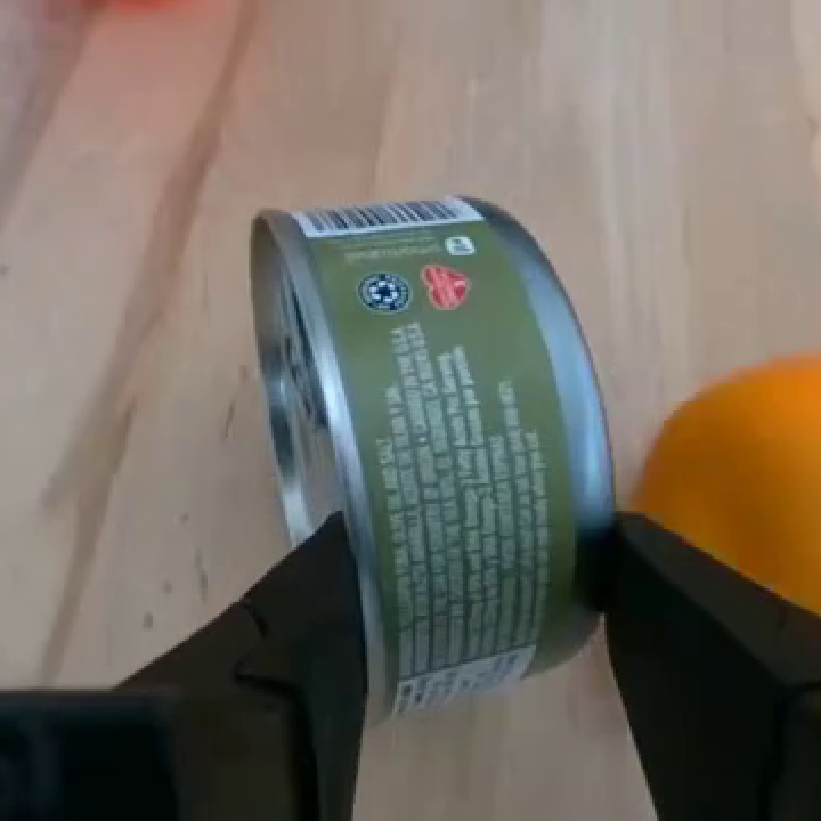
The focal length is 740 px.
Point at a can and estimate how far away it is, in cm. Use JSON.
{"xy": [436, 413], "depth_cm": 8.8}
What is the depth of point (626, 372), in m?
0.196
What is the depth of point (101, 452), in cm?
16.9
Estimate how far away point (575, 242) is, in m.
0.214
